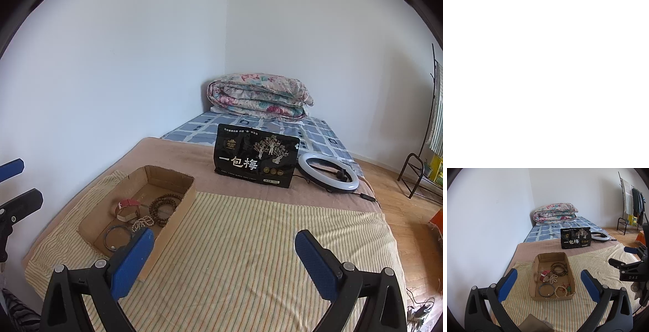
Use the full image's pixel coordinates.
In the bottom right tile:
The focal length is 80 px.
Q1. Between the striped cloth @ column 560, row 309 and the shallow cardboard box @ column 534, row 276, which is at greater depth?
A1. the shallow cardboard box

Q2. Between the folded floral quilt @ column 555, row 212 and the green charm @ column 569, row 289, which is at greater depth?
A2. the folded floral quilt

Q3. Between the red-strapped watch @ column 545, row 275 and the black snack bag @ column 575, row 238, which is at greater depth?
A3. the black snack bag

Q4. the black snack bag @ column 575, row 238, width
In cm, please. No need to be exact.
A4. approx. 15 centimeters

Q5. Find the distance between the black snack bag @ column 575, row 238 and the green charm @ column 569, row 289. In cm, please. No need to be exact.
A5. approx. 37 centimeters

